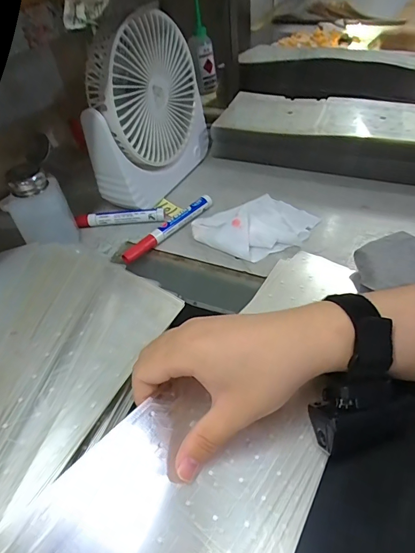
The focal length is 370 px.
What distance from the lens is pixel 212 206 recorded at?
19.83 inches

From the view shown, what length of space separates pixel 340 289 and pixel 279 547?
0.227 meters

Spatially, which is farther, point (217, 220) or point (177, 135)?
point (177, 135)

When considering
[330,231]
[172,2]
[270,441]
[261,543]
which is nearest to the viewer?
[261,543]

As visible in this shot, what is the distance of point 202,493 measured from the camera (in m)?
0.241

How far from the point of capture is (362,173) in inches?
19.81

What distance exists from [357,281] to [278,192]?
18.4 cm

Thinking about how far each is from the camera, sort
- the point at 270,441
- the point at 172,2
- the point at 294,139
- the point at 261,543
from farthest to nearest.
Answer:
1. the point at 172,2
2. the point at 294,139
3. the point at 270,441
4. the point at 261,543

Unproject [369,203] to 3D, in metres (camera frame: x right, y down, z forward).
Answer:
(0.204, -0.091, 0.467)

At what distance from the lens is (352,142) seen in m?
0.473

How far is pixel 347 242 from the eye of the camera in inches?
16.53

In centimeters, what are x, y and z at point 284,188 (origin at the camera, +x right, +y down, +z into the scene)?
(10.5, -12.0, 50.9)

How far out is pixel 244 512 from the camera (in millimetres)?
234

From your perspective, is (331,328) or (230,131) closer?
(331,328)

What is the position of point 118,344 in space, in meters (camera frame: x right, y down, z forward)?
(-0.075, 0.057, 0.314)

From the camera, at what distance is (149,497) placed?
0.232m

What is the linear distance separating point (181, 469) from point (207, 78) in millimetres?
771

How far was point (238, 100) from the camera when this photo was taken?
0.599 metres

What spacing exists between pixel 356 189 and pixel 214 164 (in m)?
0.216

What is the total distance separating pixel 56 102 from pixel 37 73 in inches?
2.37

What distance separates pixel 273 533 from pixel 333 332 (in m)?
0.129

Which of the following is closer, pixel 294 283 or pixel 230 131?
pixel 294 283

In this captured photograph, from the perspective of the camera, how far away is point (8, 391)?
272mm
